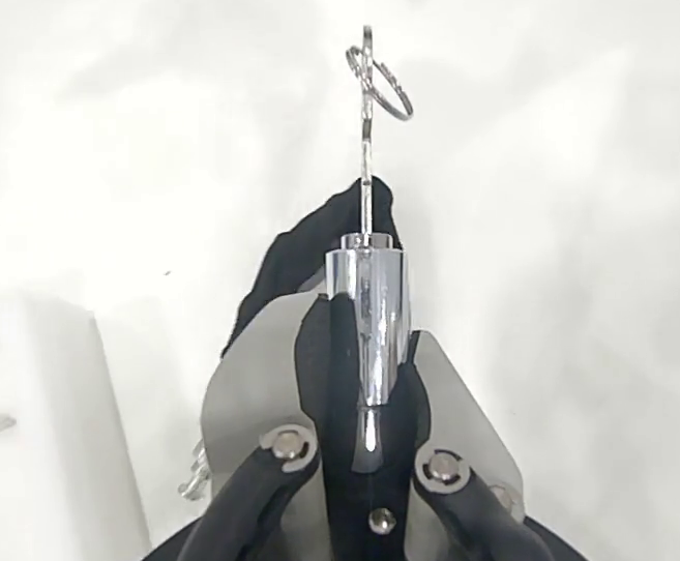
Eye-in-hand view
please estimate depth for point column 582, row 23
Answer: roughly 25.1 centimetres
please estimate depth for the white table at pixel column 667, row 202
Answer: roughly 22.1 centimetres
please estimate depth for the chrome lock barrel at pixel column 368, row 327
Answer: roughly 10.8 centimetres
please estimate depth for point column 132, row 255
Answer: roughly 25.4 centimetres
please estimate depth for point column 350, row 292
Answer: roughly 11.1 centimetres
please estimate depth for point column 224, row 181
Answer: roughly 25.7 centimetres
